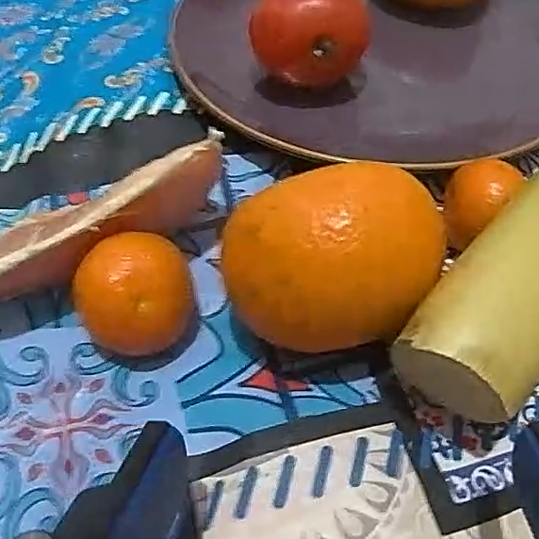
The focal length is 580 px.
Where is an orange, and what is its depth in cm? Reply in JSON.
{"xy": [332, 258], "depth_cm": 13.9}
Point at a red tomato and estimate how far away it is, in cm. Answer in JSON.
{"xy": [311, 24], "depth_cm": 20.9}
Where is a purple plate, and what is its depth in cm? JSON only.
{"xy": [447, 89], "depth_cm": 25.1}
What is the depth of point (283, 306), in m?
0.143
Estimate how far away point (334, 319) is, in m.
0.145
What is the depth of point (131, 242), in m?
0.159
